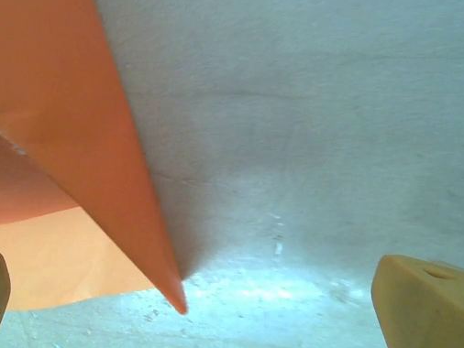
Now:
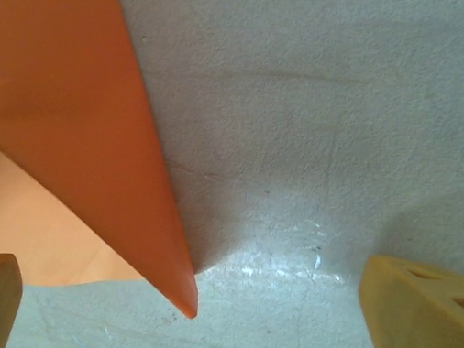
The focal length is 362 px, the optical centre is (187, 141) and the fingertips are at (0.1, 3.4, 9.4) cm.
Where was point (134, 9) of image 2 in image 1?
[118, 41]
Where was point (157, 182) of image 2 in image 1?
[141, 187]
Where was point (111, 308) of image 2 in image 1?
[95, 311]
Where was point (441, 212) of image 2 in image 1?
[371, 198]
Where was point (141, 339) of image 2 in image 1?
[124, 339]
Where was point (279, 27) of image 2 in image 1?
[240, 56]
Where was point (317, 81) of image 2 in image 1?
[271, 98]
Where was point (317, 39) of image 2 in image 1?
[270, 65]
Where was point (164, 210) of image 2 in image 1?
[147, 211]
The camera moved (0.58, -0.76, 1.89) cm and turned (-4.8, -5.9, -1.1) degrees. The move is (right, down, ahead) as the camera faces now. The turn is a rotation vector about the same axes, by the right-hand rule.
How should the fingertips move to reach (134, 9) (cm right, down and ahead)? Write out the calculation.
Match in image 1: (118, 41)
Lens distortion: small
Corrected for the turn = (118, 41) rotated by (4.8, 5.9, 1.1) degrees = (157, 8)
Parallax in x = 157 − 134 = 23 px
Pixels from centre = 157 − 187 = -30 px
Depth = (focal length × move right − pixels from centre × move ahead) ÷ parallax = (362 × 0.58 − (-30) × 1.89) ÷ 23 = (209.96 − (-56.7)) ÷ 23 = 266.66 ÷ 23 = 11.6 cm
Right of the camera = (x − centre x) × depth ÷ focal length = (134 − 187) × 11.6 ÷ 362 = -1.7 cm
Down from the camera = (y − centre y) × depth ÷ focal length = (9 − 141) × 11.6 ÷ 362 = -4.2 cm
Offset = (right, down, depth) − fingertips = (-1.7, -4.2, 11.6) − (0.1, 3.4, 9.4) = (-1.8, -7.6, 2.2) cm
Between the fingers? no
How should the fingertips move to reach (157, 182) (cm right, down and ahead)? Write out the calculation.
Match in image 1: (141, 187)
Lens distortion: small
Corrected for the turn = (141, 187) rotated by (4.8, 5.9, 1.1) degrees = (178, 156)
Parallax in y = 156 − 182 = -26 px
Pixels from centre = 156 − 141 = 15 px
Depth = (focal length × move down − pixels from centre × move ahead) ÷ parallax = (362 × (-0.76) − 15 × 1.89) ÷ (-26) = (-275.12 − 28.35) ÷ (-26) = -303.47 ÷ (-26) = 11.7 cm
Right of the camera = (x − centre x) × depth ÷ focal length = (157 − 187) × 11.7 ÷ 362 = -1.0 cm
Down from the camera = (y − centre y) × depth ÷ focal length = (182 − 141) × 11.7 ÷ 362 = 1.3 cm
Offset = (right, down, depth) − fingertips = (-1.0, 1.3, 11.7) − (0.1, 3.4, 9.4) = (-1.1, -2.1, 2.3) cm
Between the fingers? no
